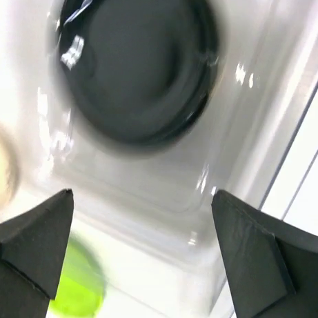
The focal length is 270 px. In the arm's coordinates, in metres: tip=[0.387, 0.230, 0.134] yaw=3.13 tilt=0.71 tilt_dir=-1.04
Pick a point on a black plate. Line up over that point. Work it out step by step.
Black plate: at (137, 63)
Spot straight below the gripper: (201, 142)
Error right in the image ≈ -0.052 m
Error up in the image ≈ 0.076 m
Image right, in the arm's axes = (cos(yaw), sin(yaw)) = (cos(3.13), sin(3.13)) = (-1.000, 0.012)
Image up, in the arm's axes = (-sin(yaw), cos(yaw)) = (-0.012, -1.000)
Move = error right × image right + error up × image up = -0.052 × (-1.000, 0.012) + 0.076 × (-0.012, -1.000) = (0.051, -0.077) m
Target = tip + move = (0.387, 0.230) + (0.051, -0.077) = (0.438, 0.153) m
Length of the move = √(0.051² + (-0.077)²) = 0.092 m
Lined up to begin with (within 0.02 m)? 0.092 ≥ 0.02, so no
